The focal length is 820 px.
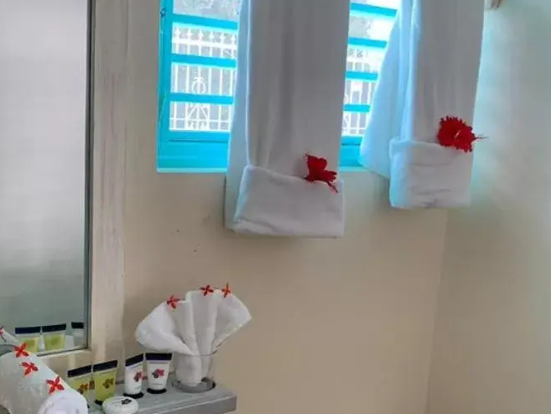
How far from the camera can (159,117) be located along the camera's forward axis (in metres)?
1.59

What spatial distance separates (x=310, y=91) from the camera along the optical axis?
5.14 ft

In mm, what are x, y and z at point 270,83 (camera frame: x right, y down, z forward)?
(-7, -223, 1527)

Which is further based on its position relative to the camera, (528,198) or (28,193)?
(528,198)

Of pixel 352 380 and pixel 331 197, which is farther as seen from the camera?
pixel 352 380

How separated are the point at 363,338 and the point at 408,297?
160 mm

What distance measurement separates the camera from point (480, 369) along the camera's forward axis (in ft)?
6.38

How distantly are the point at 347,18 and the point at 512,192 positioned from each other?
0.59m

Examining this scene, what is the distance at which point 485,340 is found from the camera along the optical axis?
193cm

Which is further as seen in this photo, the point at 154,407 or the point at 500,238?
the point at 500,238

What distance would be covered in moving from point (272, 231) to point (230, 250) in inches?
5.5

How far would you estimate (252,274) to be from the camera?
171cm

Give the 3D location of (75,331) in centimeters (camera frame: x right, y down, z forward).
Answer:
(-35, 22, 149)

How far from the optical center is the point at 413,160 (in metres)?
1.72

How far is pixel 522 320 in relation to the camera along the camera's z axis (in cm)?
184

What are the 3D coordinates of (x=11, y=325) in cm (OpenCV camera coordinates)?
(-44, 20, 144)

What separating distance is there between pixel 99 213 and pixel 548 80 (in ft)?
3.28

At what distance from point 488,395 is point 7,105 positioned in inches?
49.0

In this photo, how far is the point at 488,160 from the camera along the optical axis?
6.30 feet

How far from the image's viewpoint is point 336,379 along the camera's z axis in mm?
1906

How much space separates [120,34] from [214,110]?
0.29m
